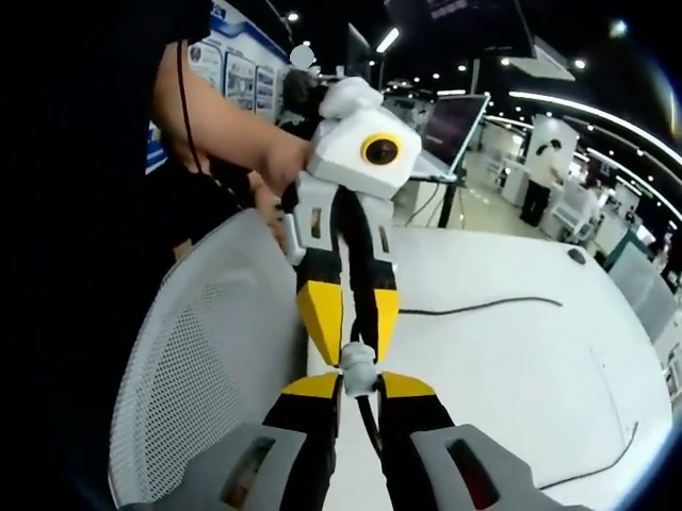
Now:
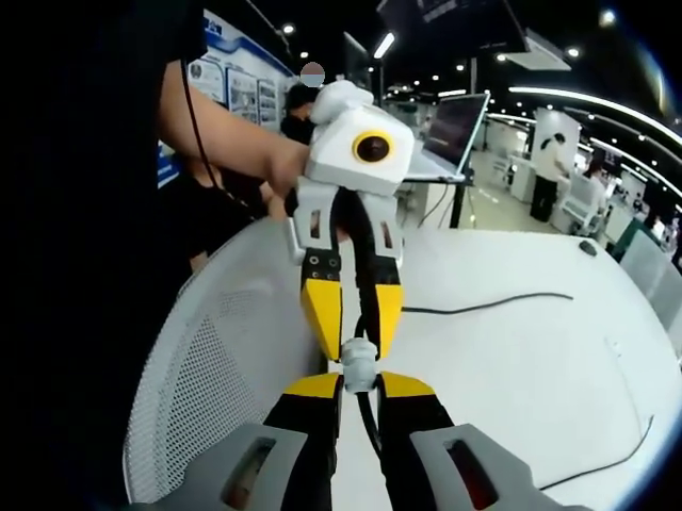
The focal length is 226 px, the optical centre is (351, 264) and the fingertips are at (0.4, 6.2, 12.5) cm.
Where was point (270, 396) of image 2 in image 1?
[252, 390]
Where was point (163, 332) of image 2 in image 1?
[146, 322]
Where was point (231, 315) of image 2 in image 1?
[215, 306]
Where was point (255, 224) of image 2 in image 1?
[242, 213]
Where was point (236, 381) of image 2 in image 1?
[217, 374]
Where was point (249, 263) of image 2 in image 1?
[235, 253]
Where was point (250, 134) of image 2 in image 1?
[253, 127]
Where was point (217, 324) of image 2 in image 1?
[200, 315]
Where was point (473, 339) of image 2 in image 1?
[462, 341]
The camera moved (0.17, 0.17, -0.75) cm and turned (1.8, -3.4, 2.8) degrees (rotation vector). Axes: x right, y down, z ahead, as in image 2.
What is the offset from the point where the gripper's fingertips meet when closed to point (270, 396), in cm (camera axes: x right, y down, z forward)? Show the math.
In image 1: (252, 390)
Lens distortion: too large to triangulate
Depth by eye ~ 20.6 cm
Right of the camera ~ -8.9 cm
Down from the camera ~ 14.5 cm
Offset = (right, down, depth) - fingertips = (-8.9, 14.5, 20.6) - (0.4, 6.2, 12.5) = (-9.3, 8.3, 8.1) cm
Would closing now pinch that exact spot? no
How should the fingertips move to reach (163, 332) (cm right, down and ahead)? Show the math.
In image 1: (146, 322)
Lens distortion: too large to triangulate
Depth by eye ~ 13.4 cm
Right of the camera ~ -15.7 cm
Down from the camera ~ 5.7 cm
Offset = (right, down, depth) - fingertips = (-15.7, 5.7, 13.4) - (0.4, 6.2, 12.5) = (-16.1, -0.5, 0.9) cm
Would closing now pinch that exact spot? no
